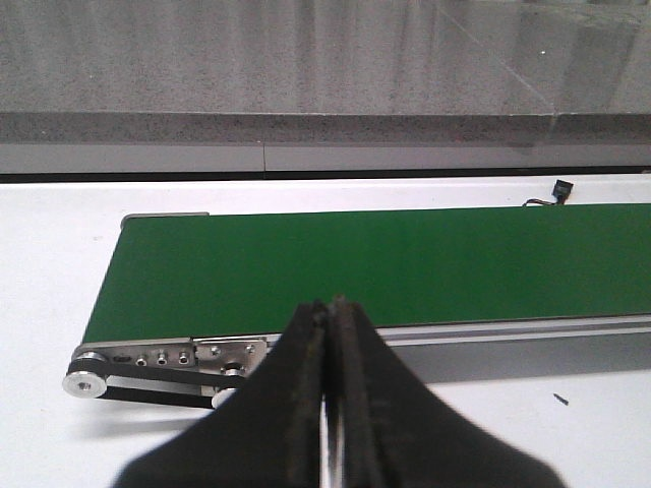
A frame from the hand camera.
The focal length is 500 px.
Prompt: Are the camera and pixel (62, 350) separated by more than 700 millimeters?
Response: No.

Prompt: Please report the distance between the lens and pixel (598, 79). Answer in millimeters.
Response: Around 758 millimeters.

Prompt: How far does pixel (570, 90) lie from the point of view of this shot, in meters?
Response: I'd estimate 0.72 meters.

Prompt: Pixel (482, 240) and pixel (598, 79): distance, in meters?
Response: Straight line: 0.46 meters.

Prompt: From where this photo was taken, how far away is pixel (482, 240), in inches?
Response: About 18 inches.

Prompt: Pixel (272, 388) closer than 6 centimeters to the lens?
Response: No.

